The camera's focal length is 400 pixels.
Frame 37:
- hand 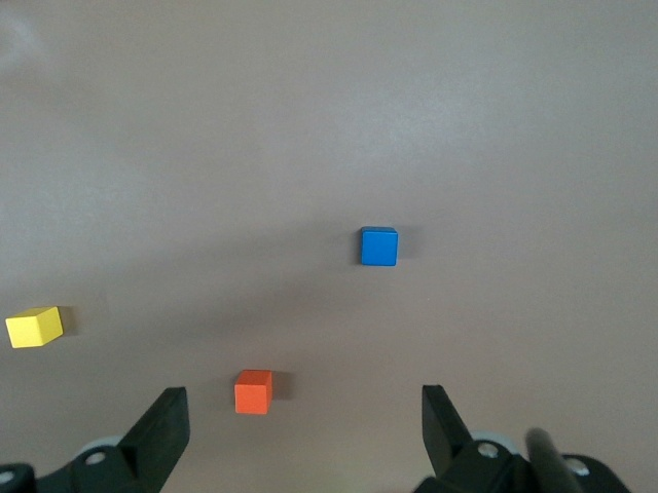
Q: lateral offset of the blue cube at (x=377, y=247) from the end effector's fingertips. Right by 80mm
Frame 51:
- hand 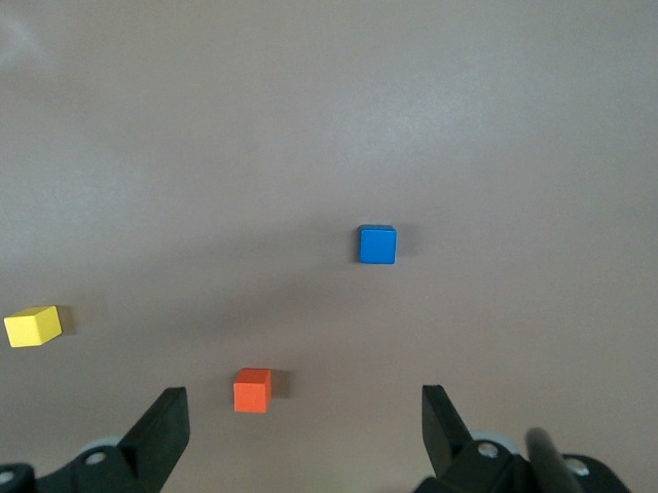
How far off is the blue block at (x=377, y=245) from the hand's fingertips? ~409mm
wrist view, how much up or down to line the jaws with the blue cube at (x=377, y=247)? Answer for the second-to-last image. Up by 15mm
